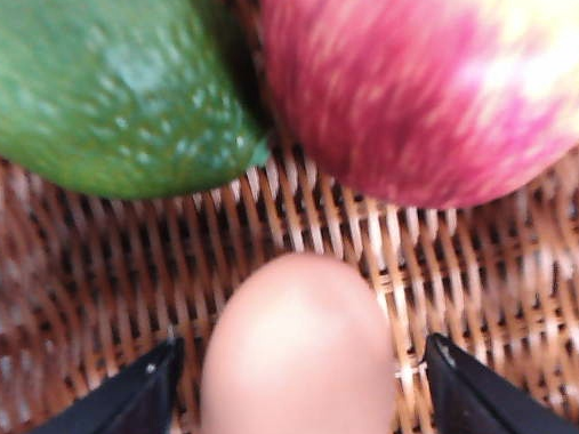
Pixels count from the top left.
Give a pixel on a green avocado-like fruit, and its distance along the optical axis in cm.
column 79, row 73, 9.2 centimeters
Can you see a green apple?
nope
Is pixel column 311, row 258 at less than 6 centimeters from the camera?
nope
What's the camera-distance offset of pixel column 217, row 305 beyond pixel column 129, row 376?
3.8 centimeters
Report the depth value at the egg at column 297, row 379.
10.1 centimeters
Point to the red-yellow apple, then give the depth in cm.
column 455, row 67, 7.2 centimeters
